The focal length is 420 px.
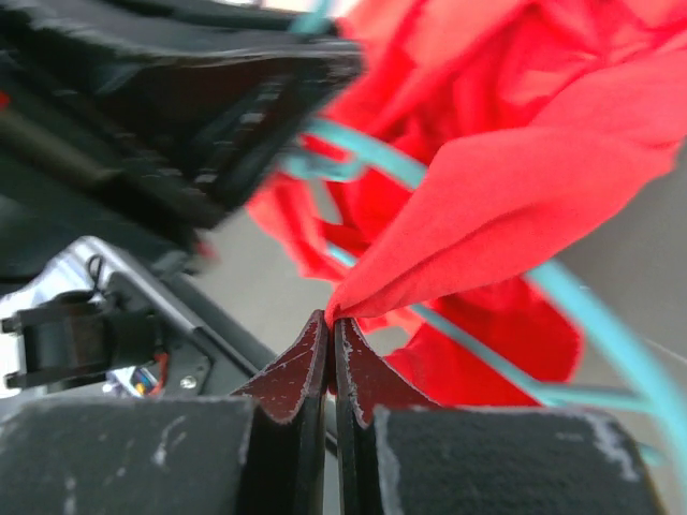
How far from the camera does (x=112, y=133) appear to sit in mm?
104

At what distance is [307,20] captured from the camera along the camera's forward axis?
142mm

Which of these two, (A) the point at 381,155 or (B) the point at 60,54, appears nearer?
(B) the point at 60,54

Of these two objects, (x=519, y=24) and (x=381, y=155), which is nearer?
(x=381, y=155)

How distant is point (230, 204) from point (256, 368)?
1.046ft

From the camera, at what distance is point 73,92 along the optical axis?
3.70 inches

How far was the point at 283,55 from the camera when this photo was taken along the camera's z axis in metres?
0.13

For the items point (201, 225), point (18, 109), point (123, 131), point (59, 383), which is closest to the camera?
point (18, 109)

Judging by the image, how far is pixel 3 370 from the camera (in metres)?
0.35

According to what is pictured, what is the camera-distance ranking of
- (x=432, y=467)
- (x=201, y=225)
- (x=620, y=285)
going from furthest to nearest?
(x=620, y=285), (x=201, y=225), (x=432, y=467)

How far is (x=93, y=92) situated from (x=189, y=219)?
0.05m

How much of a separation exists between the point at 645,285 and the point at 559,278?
7.43 inches

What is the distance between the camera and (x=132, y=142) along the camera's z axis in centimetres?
10.9

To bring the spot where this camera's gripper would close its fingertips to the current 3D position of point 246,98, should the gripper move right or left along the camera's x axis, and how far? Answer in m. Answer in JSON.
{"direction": "left", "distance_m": 0.027}

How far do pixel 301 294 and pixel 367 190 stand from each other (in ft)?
0.46

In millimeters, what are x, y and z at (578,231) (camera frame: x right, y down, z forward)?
(79, -10, 141)

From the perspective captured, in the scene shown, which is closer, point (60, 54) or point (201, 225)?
point (60, 54)

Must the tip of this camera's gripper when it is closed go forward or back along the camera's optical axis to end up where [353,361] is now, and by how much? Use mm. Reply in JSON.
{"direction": "back", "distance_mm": 53}

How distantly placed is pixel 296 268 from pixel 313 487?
1.136 feet

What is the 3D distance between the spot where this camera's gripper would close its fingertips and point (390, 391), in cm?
7.1

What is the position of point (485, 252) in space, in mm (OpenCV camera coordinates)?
(48, -3, 142)

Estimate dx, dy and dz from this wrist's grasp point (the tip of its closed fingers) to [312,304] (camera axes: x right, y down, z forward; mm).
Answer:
(-25, 20, 246)

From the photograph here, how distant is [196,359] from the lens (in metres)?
0.45

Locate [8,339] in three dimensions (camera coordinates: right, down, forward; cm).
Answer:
(-28.6, 6.7, 35.4)

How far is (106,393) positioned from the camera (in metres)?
0.53

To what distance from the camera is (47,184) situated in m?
0.10

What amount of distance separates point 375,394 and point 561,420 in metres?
0.05
